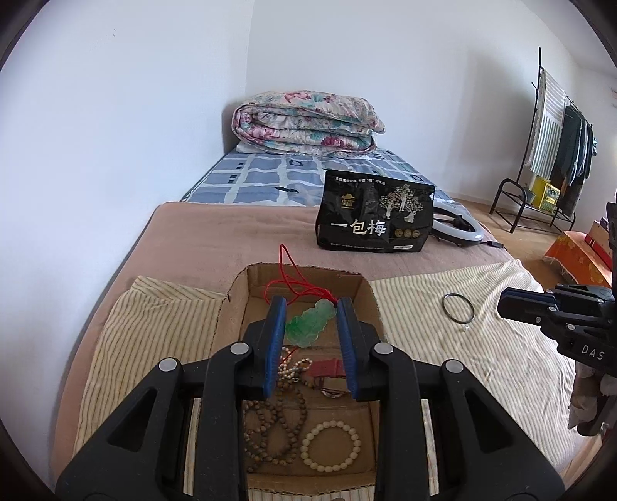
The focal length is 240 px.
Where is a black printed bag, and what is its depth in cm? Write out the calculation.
Pixel: (371, 212)
Endpoints: (370, 251), (379, 175)
Span in the image = sqrt((379 - 370)^2 + (251 - 175)^2) = 77 px
Real span: about 14.9 cm
Depth = focal length * real span / span in the image = 240 * 14.9 / 77 = 46.4 cm
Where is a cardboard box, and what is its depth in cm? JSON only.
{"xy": [245, 306], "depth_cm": 31.1}
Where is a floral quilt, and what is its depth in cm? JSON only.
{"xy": [307, 122], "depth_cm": 103.0}
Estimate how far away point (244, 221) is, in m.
0.515
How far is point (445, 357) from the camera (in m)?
0.271
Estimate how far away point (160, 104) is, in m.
0.421
